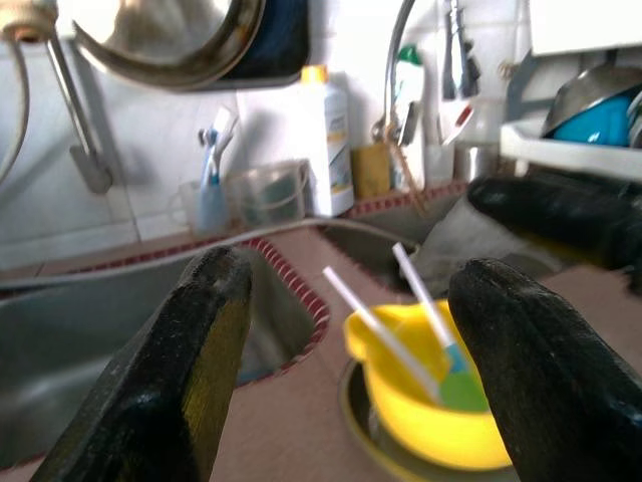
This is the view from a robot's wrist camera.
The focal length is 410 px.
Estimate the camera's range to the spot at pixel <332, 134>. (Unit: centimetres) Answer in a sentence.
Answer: Relative to the camera, the spot at pixel <332, 134> sits at a depth of 61.9 centimetres.
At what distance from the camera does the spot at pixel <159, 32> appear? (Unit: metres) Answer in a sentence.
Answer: Looking through the camera, the spot at pixel <159, 32> is about 0.511 metres away.
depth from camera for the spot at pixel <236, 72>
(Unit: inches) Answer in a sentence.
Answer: Along the camera's viewing axis, the spot at pixel <236, 72> is 23.6 inches out.
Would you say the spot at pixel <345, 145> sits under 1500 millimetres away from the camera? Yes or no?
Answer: Yes.
